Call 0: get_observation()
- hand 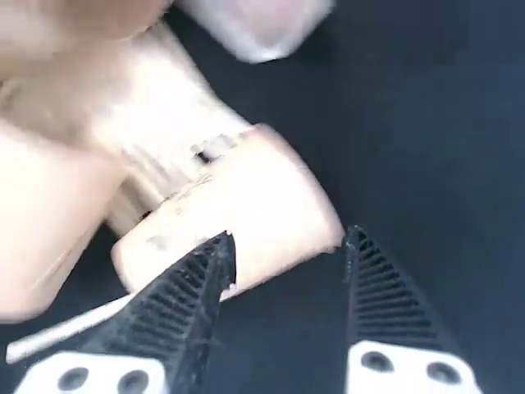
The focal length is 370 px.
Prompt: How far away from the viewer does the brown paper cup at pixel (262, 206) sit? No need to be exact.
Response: Approximately 0.16m.

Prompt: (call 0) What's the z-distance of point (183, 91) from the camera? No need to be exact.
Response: About 0.21m.

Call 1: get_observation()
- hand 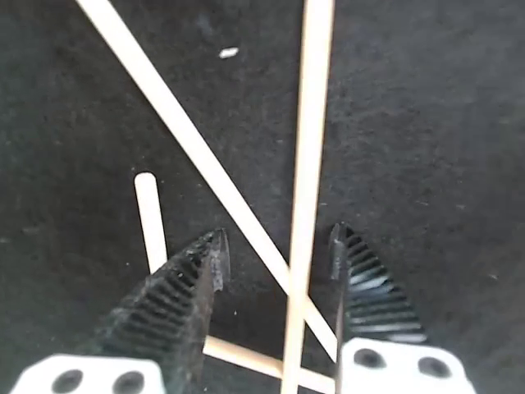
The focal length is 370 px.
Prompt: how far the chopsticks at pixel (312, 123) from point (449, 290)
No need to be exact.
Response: It comes to 0.08m.

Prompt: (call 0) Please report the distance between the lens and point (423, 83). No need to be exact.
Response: The depth is 0.24m.

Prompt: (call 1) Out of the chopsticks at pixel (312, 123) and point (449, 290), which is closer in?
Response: The closer one is the chopsticks at pixel (312, 123).

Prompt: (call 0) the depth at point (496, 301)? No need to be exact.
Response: 0.27m or so.

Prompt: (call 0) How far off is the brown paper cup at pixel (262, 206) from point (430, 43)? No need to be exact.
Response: Around 0.17m, point to point.

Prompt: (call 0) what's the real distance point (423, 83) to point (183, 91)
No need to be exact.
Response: They're about 0.15m apart.

